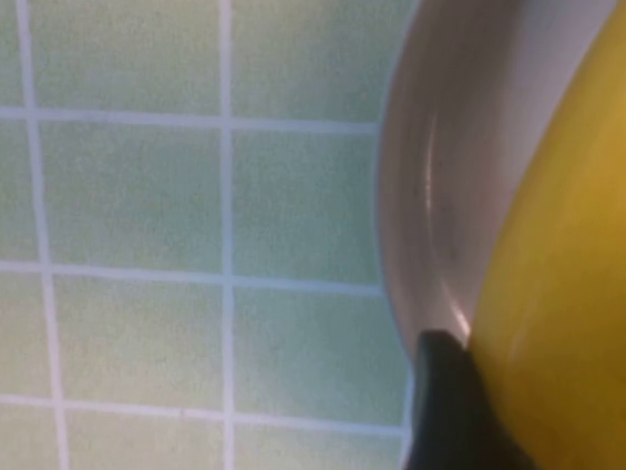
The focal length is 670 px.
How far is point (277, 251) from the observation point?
0.593 feet

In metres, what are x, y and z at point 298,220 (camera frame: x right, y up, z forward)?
(-0.004, 0.004, 0.178)

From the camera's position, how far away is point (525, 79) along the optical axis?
0.525 ft

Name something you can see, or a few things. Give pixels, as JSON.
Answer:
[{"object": "held banana", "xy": [581, 302]}]

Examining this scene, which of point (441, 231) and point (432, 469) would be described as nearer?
point (432, 469)

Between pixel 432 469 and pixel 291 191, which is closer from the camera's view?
pixel 432 469

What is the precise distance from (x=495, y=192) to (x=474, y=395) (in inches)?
3.28

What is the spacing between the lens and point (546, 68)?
0.521ft

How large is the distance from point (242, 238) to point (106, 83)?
0.173 feet

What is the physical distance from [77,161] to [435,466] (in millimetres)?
139

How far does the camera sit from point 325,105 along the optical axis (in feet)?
0.56

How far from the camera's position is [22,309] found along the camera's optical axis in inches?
7.71

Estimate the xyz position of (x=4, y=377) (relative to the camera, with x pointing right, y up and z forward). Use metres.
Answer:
(-0.093, -0.043, 0.204)

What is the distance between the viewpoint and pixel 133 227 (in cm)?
18.4

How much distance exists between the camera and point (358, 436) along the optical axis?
0.19 meters

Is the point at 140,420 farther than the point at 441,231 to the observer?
Yes

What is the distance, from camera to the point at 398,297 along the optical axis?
0.580 ft

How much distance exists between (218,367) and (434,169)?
0.08 metres
